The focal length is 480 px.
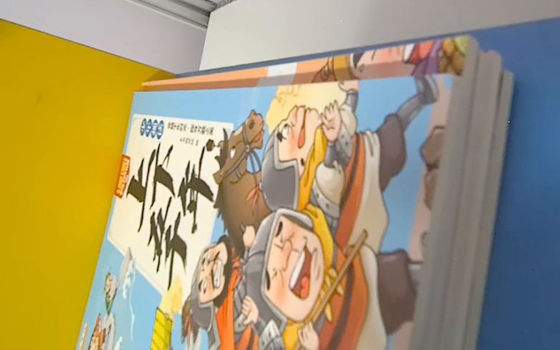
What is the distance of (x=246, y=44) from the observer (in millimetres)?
555

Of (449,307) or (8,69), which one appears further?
(8,69)

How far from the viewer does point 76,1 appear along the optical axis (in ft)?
2.096

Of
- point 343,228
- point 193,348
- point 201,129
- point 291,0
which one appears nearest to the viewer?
point 343,228

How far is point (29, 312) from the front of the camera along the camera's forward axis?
276 mm

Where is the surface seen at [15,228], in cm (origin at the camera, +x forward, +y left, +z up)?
(26.8, 14.4, -2.6)

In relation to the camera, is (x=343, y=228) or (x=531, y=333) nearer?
(x=531, y=333)

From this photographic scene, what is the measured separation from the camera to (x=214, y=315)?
167 mm

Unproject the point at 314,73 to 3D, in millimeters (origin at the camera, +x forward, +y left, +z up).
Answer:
(144, -11, 29)

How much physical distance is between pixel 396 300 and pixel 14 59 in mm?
242

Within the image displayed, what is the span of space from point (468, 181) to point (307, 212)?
1.79 inches

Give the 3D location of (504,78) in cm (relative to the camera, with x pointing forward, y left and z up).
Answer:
(10.8, -5.1, 2.1)

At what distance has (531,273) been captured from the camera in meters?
0.101

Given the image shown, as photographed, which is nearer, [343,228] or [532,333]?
[532,333]

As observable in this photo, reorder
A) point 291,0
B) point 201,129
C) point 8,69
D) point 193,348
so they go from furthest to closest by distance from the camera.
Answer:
1. point 291,0
2. point 8,69
3. point 201,129
4. point 193,348

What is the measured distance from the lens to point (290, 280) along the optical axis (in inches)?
5.33

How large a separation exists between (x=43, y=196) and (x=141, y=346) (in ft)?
0.360

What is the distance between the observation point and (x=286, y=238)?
0.460ft

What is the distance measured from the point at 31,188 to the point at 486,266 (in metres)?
0.244

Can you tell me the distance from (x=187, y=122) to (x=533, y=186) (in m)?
0.152

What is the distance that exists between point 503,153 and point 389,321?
4.3 cm

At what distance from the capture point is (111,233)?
280 mm

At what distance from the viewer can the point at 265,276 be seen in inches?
5.74
